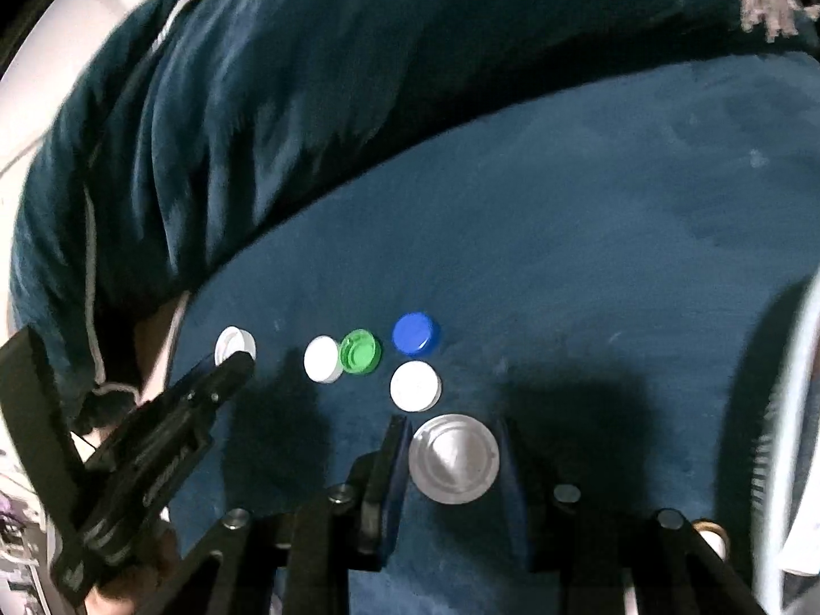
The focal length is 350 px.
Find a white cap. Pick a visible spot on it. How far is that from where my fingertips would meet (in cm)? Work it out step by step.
Where the fingertips would meet: pixel (455, 451), depth ≈ 12.9 cm
White cap: pixel (414, 381), depth ≈ 19.8 cm
Ahead = object depth - fingertip depth = 19.8 - 12.9 = 6.9 cm
Right of the fingertips ≈ -2.3 cm
Down from the fingertips ≈ -2.2 cm
Total distance = sqrt(ahead^2 + right^2 + down^2) = sqrt(6.9^2 + (-2.3)^2 + (-2.2)^2) = 7.6 cm
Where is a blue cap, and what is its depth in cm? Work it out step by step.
Pixel: (414, 335)
Edge pixels: (415, 312), (415, 356)
Size in the image = 356 - 312 = 44 px
Physical size ≈ 2.6 cm
Distance from the camera = focal length * physical size / size in the image = 350 * 2.6 / 44 = 20.7 cm
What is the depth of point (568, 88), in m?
0.232
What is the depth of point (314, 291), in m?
0.253
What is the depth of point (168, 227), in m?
0.253
